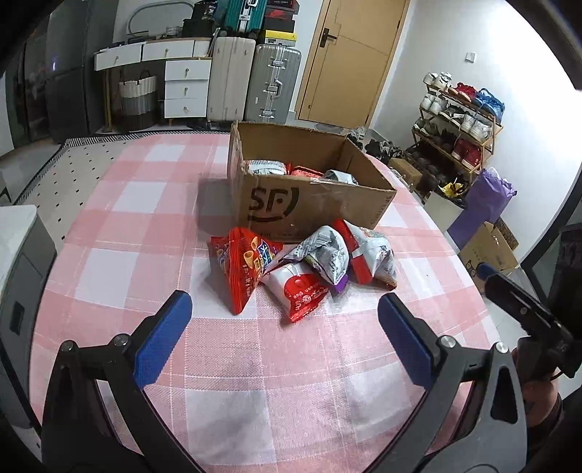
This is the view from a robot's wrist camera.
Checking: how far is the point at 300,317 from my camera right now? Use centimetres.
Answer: 23.4 cm
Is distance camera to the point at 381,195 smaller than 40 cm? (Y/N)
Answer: Y
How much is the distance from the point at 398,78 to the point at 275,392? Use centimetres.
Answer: 292.9 cm
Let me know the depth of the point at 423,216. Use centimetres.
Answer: 47.1 cm
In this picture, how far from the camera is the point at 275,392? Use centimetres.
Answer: 17.9 cm
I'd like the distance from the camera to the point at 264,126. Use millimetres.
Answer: 344 mm
